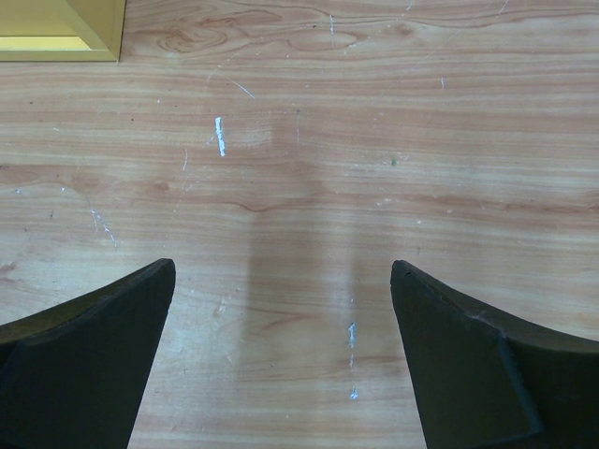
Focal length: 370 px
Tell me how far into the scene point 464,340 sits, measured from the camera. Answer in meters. 0.086 meters
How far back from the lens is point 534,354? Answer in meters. 0.061 meters
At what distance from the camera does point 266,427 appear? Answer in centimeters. 20.0 centimeters
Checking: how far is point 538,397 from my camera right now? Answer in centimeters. 6.1 centimeters
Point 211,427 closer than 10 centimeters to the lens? Nope
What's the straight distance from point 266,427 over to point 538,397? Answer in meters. 0.173 meters
